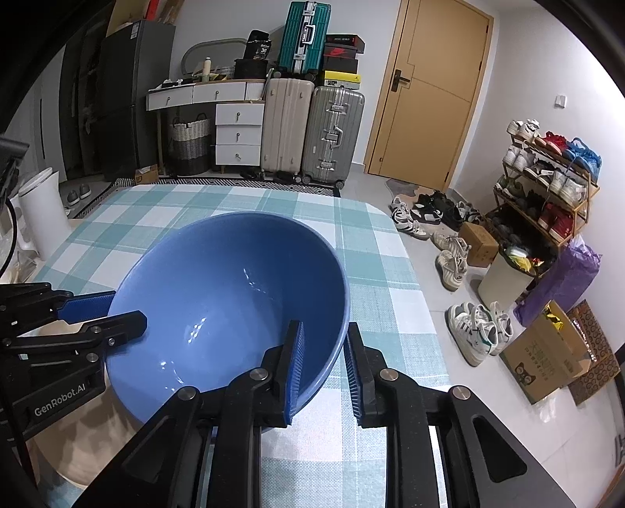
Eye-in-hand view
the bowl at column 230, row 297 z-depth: 0.19m
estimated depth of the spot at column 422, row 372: 0.25m
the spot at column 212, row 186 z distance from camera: 0.54m
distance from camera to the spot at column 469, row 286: 1.20m
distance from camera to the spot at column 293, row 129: 1.58m
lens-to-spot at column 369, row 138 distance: 2.11m
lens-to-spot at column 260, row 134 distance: 1.59m
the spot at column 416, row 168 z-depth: 2.29m
